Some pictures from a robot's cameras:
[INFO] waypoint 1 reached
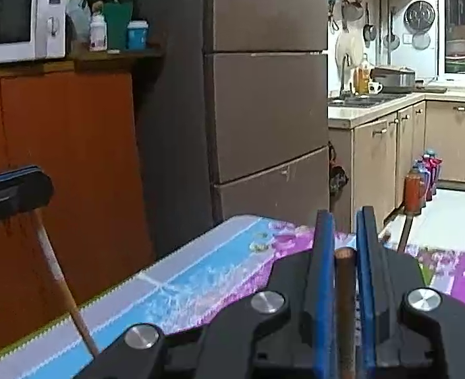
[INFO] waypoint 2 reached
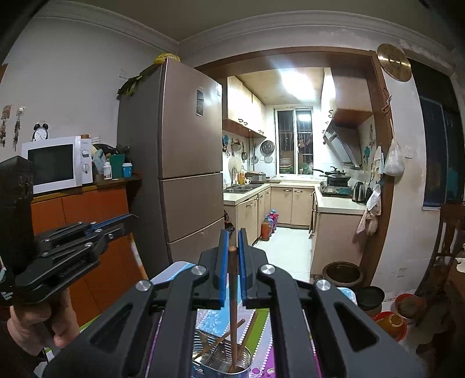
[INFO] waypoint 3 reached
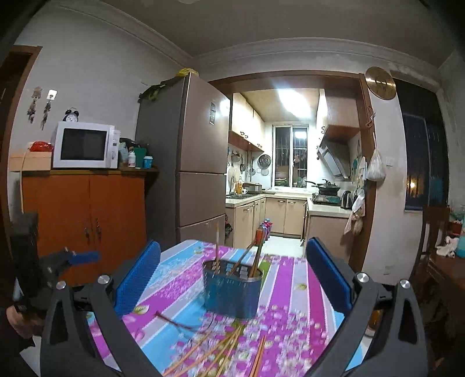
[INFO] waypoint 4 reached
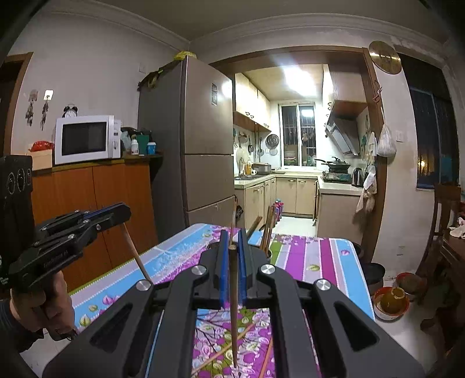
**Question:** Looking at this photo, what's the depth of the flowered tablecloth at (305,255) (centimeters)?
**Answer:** 57.0 centimeters

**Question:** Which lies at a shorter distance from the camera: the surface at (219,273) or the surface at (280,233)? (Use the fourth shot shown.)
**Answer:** the surface at (219,273)

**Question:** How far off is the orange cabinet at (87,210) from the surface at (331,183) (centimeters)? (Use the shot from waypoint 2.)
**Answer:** 227.0 centimeters

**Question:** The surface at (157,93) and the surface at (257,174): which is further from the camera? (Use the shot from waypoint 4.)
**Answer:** the surface at (257,174)

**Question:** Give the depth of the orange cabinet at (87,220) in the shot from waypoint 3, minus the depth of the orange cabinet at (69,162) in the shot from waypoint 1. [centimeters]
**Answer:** -30.9 centimeters

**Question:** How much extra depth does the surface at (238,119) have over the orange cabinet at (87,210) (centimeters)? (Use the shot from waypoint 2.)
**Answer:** 139.7 centimeters

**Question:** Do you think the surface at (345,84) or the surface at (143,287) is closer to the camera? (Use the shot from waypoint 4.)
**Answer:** the surface at (143,287)

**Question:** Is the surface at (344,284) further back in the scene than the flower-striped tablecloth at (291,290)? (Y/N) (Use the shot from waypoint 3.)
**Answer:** N

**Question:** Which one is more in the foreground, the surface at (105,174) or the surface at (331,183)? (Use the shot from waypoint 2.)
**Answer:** the surface at (105,174)

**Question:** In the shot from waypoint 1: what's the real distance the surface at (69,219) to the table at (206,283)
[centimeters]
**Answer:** 53.3 centimeters

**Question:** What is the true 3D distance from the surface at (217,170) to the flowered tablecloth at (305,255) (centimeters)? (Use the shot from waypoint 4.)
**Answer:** 89.9 centimeters

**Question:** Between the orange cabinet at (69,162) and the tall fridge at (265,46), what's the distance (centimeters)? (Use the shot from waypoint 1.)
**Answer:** 63.7 centimeters

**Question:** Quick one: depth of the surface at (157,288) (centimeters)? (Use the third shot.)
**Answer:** 47.1 centimeters

